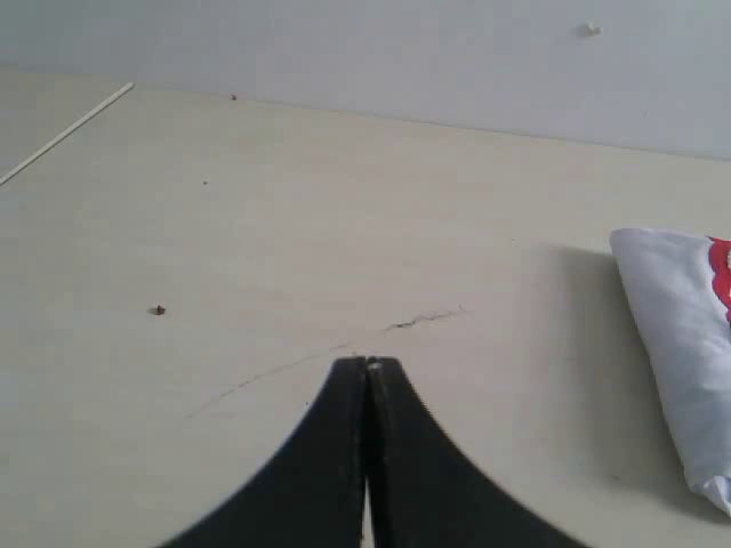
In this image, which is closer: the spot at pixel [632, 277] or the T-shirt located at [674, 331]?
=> The T-shirt located at [674, 331]
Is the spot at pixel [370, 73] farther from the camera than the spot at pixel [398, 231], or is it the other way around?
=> The spot at pixel [370, 73]
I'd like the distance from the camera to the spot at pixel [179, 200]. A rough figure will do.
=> About 49 centimeters
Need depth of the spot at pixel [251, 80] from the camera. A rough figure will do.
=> About 67 centimeters
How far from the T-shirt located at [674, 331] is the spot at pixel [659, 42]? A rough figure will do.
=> About 38 centimeters
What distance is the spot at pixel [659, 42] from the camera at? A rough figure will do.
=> About 59 centimeters
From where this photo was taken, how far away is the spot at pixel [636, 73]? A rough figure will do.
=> About 61 centimeters
